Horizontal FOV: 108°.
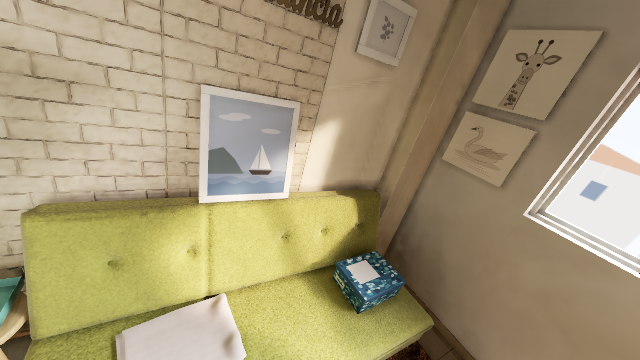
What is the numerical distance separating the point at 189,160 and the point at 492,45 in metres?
1.83

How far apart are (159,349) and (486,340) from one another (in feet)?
5.86

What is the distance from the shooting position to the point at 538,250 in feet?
4.09

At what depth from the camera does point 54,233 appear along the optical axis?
81.2cm

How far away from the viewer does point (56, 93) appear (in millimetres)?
774

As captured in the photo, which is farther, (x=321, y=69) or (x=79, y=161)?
(x=321, y=69)

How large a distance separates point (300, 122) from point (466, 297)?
1.57m

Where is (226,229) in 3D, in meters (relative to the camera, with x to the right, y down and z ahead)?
(-0.447, 0.236, 1.114)

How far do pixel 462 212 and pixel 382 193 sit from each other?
21.38 inches

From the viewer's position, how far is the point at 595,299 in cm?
108.0

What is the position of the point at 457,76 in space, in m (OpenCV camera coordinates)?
(0.846, -0.637, 1.435)

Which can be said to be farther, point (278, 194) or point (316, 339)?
point (278, 194)

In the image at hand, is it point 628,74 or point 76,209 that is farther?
point 628,74

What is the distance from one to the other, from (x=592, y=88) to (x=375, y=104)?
38.88 inches

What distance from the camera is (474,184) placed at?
1.51 m

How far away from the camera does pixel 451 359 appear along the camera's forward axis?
1549mm

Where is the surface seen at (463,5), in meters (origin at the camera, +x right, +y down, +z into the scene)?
(0.793, -0.964, 1.289)

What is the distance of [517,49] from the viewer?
1.30 m

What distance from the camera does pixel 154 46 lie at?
832 mm

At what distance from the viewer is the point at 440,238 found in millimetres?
1705

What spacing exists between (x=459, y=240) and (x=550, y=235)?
1.546 ft

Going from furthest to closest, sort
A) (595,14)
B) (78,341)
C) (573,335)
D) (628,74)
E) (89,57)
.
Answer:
1. (573,335)
2. (595,14)
3. (628,74)
4. (78,341)
5. (89,57)

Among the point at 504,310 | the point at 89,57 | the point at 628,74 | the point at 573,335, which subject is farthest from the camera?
the point at 504,310
